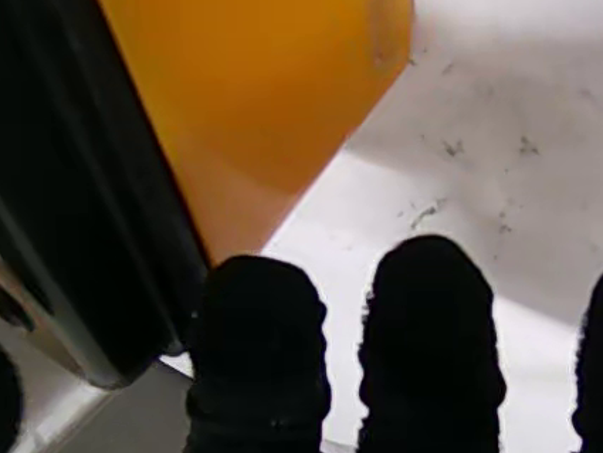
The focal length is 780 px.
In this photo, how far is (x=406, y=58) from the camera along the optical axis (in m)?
0.147

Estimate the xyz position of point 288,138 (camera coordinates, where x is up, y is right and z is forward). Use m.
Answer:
(0.012, -0.001, 0.115)

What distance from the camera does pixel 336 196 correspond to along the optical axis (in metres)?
0.204

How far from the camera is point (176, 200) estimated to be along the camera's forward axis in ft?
0.330

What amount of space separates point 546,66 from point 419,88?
3.0cm

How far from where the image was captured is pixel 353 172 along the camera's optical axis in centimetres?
19.1

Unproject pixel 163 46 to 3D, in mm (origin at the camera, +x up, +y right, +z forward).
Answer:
(19, -14, 90)

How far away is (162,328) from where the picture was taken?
110 mm

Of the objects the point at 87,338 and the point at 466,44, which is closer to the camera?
the point at 87,338

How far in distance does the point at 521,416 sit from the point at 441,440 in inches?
5.45

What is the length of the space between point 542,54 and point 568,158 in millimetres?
22

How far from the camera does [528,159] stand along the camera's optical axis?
149mm

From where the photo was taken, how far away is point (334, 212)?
211 millimetres

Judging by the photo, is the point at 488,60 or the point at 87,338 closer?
the point at 87,338

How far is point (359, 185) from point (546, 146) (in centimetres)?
5.9

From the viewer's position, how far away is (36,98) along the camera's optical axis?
3.24 inches

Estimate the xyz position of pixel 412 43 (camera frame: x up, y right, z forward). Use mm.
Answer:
(33, 21, 148)

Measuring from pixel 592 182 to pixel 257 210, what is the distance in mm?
66

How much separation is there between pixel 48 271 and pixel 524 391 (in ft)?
0.522

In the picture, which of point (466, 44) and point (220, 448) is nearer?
point (220, 448)

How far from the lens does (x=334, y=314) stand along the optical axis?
257 millimetres
